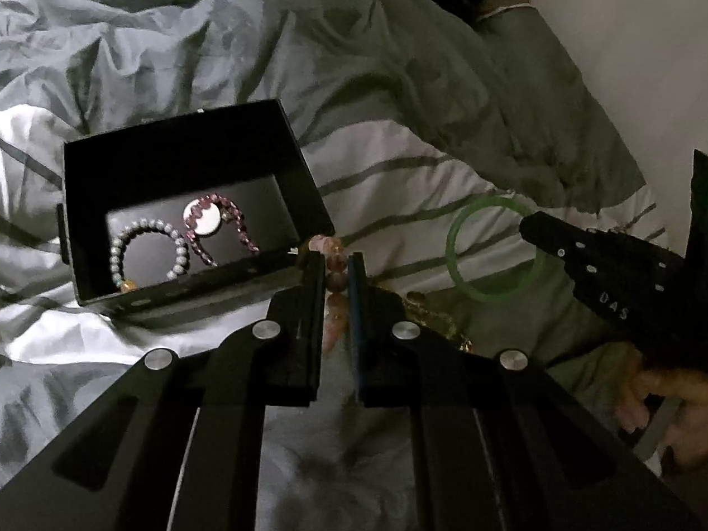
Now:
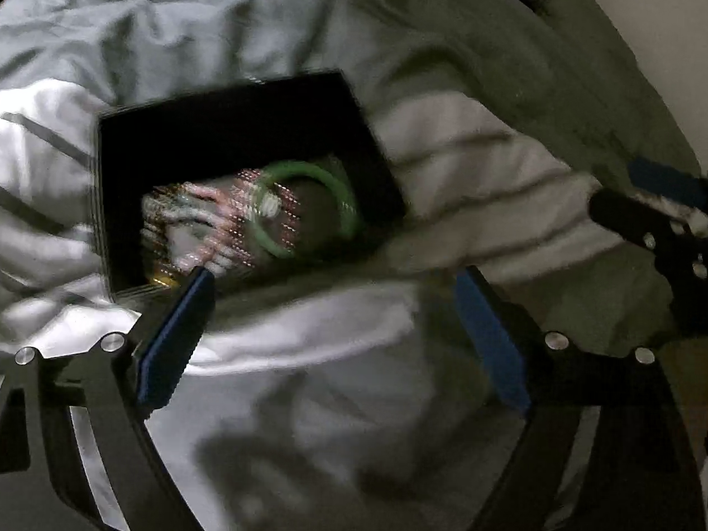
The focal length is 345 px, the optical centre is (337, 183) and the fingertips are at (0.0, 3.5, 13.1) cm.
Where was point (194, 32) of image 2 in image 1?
[151, 62]
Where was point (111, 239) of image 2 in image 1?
[80, 251]
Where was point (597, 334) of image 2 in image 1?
[520, 338]
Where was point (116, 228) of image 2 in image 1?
[83, 241]
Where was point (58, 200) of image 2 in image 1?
[32, 216]
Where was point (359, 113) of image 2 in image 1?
[293, 139]
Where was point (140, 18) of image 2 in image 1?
[104, 47]
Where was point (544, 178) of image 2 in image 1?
[467, 197]
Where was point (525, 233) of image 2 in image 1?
[447, 247]
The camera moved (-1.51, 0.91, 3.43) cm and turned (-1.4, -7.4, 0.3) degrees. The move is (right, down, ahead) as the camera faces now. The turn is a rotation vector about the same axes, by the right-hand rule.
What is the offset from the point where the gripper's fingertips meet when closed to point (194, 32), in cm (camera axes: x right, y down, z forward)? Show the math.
In image 1: (151, 62)
Lens distortion: significant, but it mostly cancels in the depth
Corrected for the turn = (151, 62) rotated by (1.4, 7.4, -0.3) degrees = (203, 61)
Parallax in y = 61 - 32 = 29 px
Pixels from centre = 61 - 183 = -122 px
Depth = (focal length * move down - pixels from centre * move ahead) / parallax = (345 * 0.91 - (-122) * 3.43) / 29 = (313.95 - (-418.46)) / 29 = 732.41 / 29 = 25.3 cm
Right of the camera ~ -12.1 cm
Down from the camera ~ -12.8 cm
From the fingertips = (right, down, depth) - fingertips = (-12.1, -12.8, 25.3) - (0.0, 3.5, 13.1) = (-12.1, -16.3, 12.2) cm
Would closing now pinch that exact spot? no
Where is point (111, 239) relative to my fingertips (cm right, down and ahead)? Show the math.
In image 1: (80, 251)
Lens distortion: too large to triangulate
Depth by eye ~ 15.7 cm
Right of the camera ~ -12.4 cm
Down from the camera ~ 3.1 cm
From the fingertips = (right, down, depth) - fingertips = (-12.4, 3.1, 15.7) - (0.0, 3.5, 13.1) = (-12.4, -0.4, 2.6) cm
Would closing now pinch that exact spot? no
